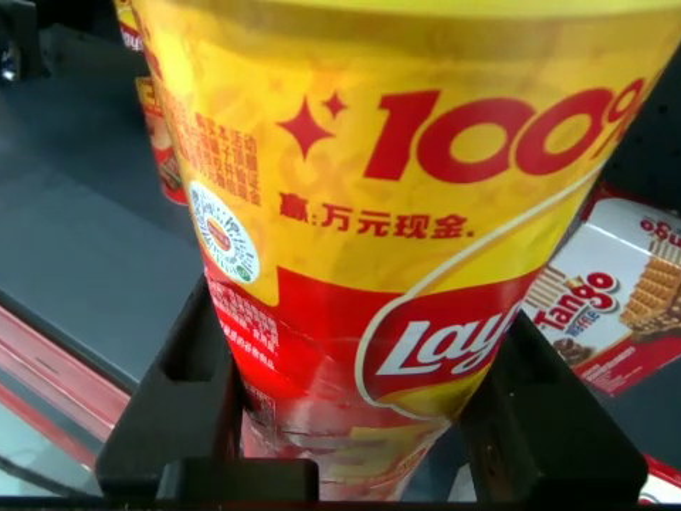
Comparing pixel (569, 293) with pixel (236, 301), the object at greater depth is pixel (569, 293).
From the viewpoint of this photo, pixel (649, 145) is 34 cm away.
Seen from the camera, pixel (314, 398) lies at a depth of 8 cm.
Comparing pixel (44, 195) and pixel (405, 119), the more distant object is pixel (44, 195).
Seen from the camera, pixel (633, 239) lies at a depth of 28 cm.
